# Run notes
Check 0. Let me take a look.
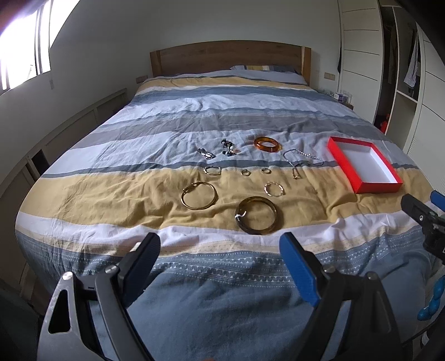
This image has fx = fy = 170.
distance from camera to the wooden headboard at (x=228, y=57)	1.482 m
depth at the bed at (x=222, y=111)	0.706 m
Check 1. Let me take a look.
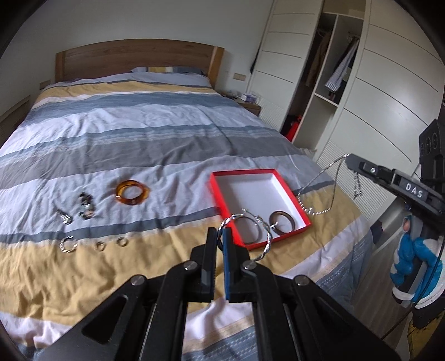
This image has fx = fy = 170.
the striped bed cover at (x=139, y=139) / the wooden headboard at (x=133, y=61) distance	1.379 m
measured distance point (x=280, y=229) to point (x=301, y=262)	0.100 m
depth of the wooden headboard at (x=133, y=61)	1.184 m
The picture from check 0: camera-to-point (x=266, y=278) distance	0.190 m
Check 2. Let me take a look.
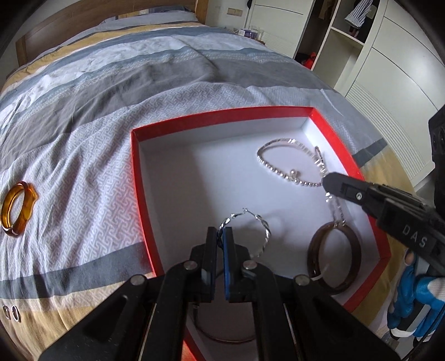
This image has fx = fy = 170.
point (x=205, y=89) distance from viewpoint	0.205 m
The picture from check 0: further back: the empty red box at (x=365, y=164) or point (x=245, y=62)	point (x=245, y=62)
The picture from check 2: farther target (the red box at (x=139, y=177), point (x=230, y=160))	point (x=230, y=160)
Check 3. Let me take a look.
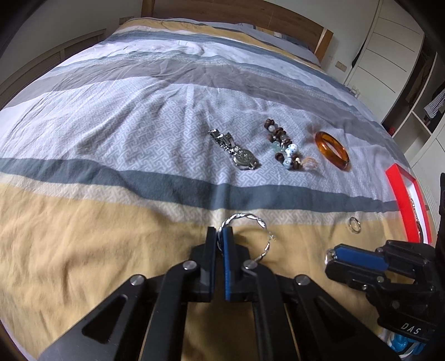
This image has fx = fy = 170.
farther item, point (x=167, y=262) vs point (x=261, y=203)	point (x=261, y=203)
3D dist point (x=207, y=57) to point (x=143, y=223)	0.463 m
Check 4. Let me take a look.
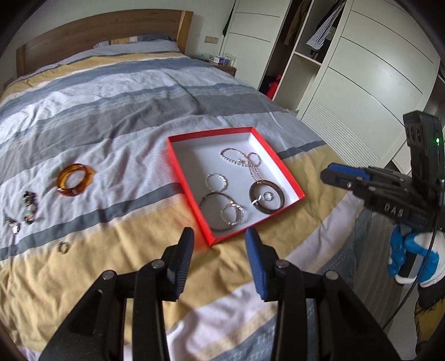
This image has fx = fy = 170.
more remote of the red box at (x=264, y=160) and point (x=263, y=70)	point (x=263, y=70)
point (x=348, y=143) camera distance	0.920 m
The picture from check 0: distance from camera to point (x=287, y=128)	0.556 m
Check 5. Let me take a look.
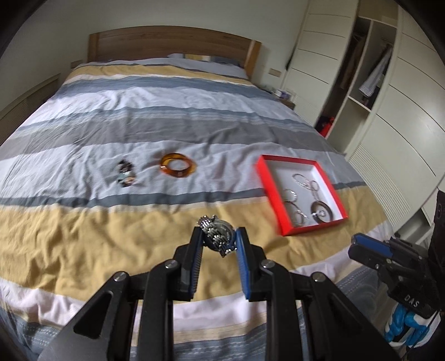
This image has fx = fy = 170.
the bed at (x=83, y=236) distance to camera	0.206 m
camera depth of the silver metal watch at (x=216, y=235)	0.121 m
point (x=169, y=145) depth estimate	0.420 m
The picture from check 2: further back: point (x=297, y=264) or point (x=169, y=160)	point (x=169, y=160)
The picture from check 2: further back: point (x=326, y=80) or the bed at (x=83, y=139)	point (x=326, y=80)
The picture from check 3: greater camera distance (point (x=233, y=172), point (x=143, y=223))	point (x=233, y=172)
